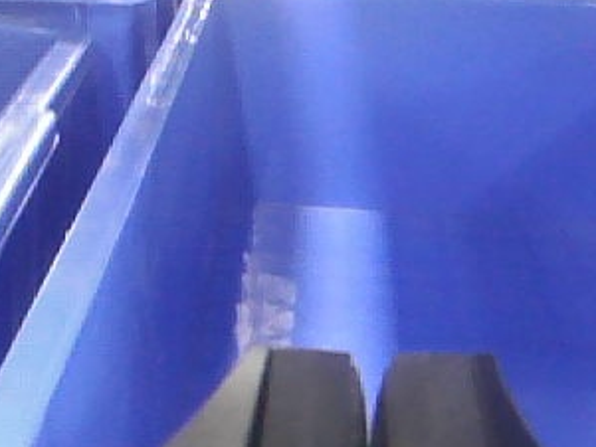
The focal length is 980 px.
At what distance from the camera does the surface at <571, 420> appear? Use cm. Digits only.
52.3

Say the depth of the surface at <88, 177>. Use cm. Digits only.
53.3

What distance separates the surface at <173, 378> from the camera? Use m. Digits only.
0.469

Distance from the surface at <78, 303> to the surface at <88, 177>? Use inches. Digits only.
8.9

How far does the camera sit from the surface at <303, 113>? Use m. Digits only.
0.677

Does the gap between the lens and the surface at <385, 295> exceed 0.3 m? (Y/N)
Y

